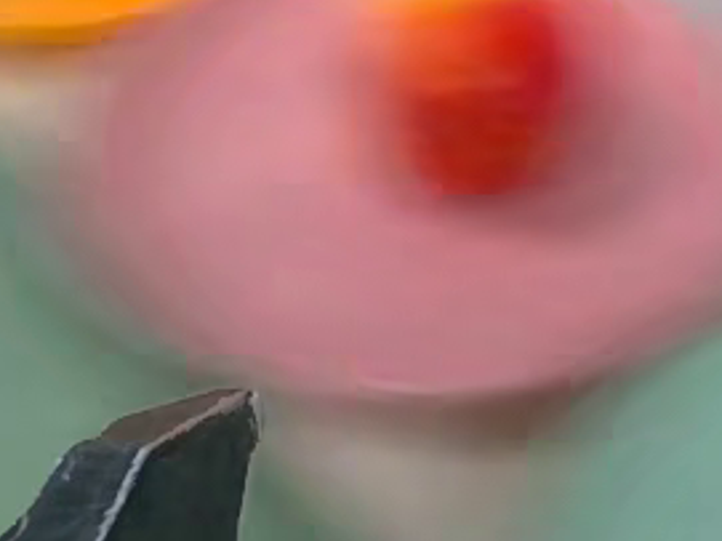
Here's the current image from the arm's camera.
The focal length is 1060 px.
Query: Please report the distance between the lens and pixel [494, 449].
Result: It's about 24.2cm away.
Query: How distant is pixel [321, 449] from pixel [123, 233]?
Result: 8.5cm
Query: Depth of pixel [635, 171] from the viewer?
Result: Looks like 30.7cm.
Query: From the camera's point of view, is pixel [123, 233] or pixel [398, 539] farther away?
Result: Pixel [123, 233] is the farther one.
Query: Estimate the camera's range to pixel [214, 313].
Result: Roughly 26.8cm.
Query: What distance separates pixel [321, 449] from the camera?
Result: About 24.6cm from the camera.
